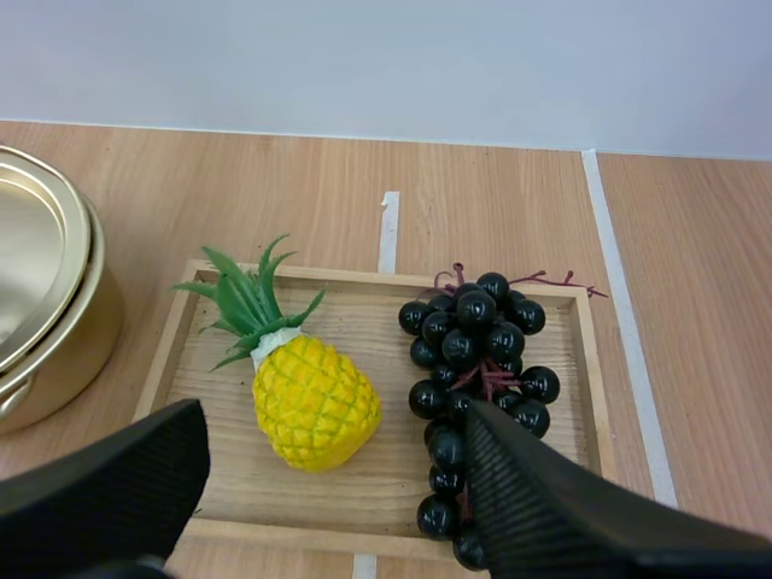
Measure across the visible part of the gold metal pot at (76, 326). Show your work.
Physical size ≈ 13.4 cm
Edge pixels: (60, 175), (60, 405)
Size in the image = 405 − 175 = 230 px
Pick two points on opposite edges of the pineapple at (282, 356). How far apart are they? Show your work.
Physical size ≈ 11.5 cm
Edge pixels: (238, 267), (337, 464)
Size in the image = √((337 − 238)² + (464 − 267)²) = 220 px
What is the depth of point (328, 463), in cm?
22.7
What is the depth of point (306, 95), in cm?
36.4
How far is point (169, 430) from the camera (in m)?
0.099
